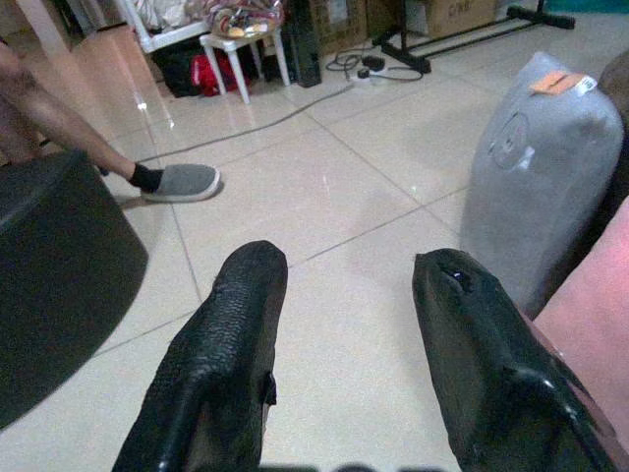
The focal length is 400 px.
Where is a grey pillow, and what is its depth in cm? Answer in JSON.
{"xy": [546, 172], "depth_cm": 49.3}
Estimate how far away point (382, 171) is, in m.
1.138
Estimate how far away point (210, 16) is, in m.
1.480
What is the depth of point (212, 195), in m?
1.203
